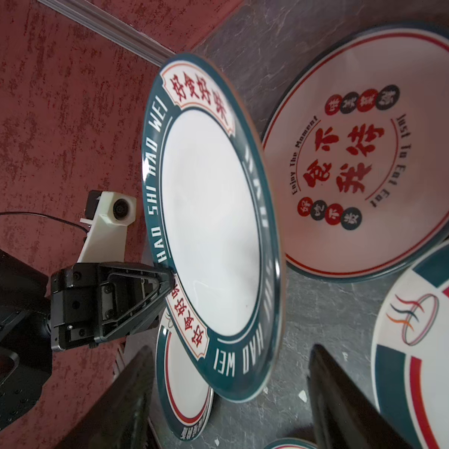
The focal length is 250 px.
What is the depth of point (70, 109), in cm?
57.5
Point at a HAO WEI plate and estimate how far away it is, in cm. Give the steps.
Position in the image: (380, 139)
Endpoints: (358, 34), (408, 262)
Span in the image = √((408 - 358)² + (262 - 34)²) = 233 px
Real span ≈ 18.2 cm
Depth = focal length · real span / span in the image = 250 · 18.2 / 233 = 19.5 cm
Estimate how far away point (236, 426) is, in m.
0.289
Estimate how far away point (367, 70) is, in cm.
21.8
